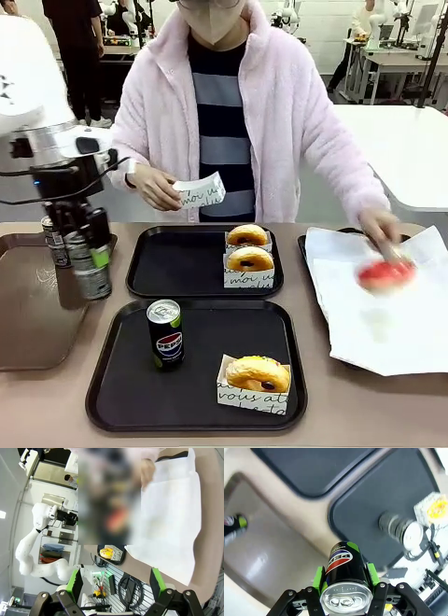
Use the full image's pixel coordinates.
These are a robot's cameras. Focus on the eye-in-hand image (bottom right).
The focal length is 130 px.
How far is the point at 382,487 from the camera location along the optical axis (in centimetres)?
28.3

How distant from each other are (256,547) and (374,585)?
1.004 ft

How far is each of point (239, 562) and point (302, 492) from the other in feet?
0.904

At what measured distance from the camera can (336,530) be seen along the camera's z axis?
11.96 inches

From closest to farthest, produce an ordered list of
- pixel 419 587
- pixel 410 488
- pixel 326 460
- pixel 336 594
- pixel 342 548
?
pixel 336 594 → pixel 342 548 → pixel 326 460 → pixel 410 488 → pixel 419 587

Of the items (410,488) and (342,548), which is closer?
(342,548)

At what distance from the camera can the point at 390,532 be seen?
0.256 m

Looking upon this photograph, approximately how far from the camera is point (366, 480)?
0.271 meters

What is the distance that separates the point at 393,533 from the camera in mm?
249

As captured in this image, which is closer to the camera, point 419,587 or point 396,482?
point 396,482

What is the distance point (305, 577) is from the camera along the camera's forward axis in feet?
1.113

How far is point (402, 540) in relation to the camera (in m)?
0.218

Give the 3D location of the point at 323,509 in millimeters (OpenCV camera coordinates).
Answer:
(-34, -66, 284)

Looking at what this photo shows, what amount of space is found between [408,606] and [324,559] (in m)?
0.268

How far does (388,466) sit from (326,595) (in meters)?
0.312

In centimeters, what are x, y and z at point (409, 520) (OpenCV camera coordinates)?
(13.7, -3.4, 21.7)

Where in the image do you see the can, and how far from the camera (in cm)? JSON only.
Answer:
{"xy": [344, 563], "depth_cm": 12.2}

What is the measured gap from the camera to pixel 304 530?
0.292 m
